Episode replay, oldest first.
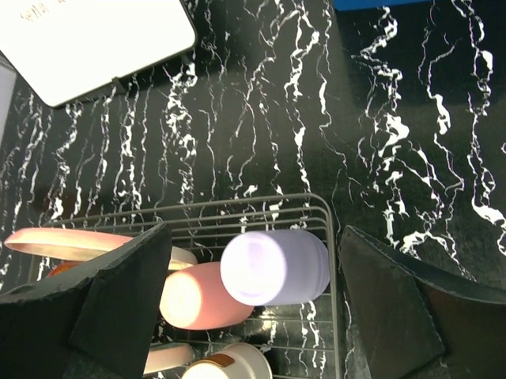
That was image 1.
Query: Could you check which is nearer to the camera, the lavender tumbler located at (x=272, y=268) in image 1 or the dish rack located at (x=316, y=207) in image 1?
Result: The lavender tumbler
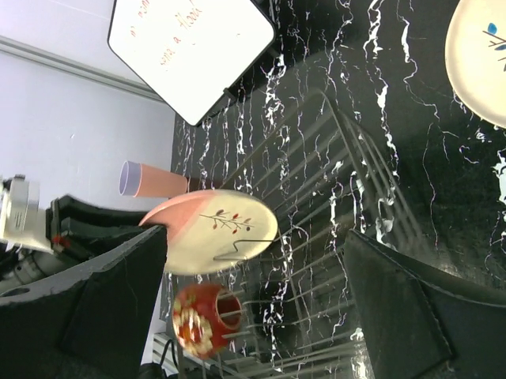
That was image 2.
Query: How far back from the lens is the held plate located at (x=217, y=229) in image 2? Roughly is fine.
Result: 45cm
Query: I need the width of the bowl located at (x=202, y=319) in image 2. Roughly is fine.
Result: 10cm
